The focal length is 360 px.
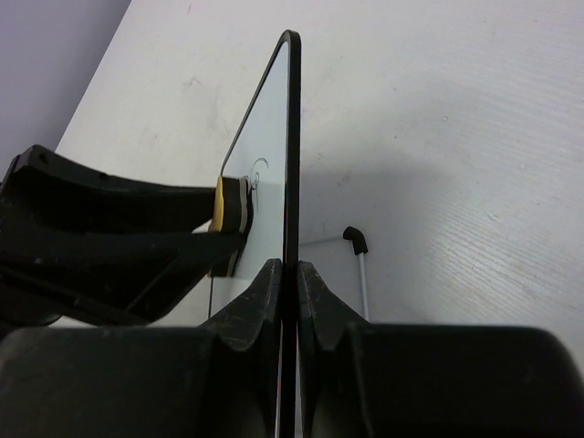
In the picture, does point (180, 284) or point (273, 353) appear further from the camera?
point (180, 284)

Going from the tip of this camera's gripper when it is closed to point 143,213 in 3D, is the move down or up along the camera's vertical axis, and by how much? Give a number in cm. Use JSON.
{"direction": "up", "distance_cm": 2.2}

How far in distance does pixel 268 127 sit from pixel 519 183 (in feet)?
0.553

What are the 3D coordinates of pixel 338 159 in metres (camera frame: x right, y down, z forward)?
(0.043, -0.051, 0.316)

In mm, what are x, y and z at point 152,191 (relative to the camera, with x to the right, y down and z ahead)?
(-85, -16, 221)

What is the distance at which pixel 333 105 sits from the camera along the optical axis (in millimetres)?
334

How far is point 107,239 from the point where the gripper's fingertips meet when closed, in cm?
10.0

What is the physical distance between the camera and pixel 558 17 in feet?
0.802

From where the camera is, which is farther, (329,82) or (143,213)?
(329,82)

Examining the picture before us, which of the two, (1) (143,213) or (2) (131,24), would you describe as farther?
(2) (131,24)

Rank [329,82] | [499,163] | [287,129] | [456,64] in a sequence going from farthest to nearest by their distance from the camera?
[329,82] > [456,64] > [499,163] > [287,129]

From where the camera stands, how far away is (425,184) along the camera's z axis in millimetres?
268

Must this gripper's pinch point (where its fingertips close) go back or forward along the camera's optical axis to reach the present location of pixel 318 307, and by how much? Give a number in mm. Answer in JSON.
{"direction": "back", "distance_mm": 59}

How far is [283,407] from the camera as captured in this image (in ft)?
0.382

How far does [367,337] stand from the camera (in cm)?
3.3

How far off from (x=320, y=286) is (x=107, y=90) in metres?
0.634

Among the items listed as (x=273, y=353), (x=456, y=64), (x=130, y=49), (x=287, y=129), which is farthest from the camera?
(x=130, y=49)

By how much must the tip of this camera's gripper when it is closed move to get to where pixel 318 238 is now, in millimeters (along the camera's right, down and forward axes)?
(27, -1, 159)

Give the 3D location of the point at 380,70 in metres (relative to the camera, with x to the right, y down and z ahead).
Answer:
(0.079, -0.129, 0.314)

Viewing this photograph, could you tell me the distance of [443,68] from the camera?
11.10 inches

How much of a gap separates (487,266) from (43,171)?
0.272 metres

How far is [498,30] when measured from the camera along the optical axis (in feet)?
0.868

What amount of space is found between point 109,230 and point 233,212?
8.6cm

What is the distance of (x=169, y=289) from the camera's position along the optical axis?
0.217m

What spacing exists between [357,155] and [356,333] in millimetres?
285

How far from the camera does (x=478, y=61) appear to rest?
268 millimetres

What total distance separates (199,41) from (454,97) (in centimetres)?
35.8
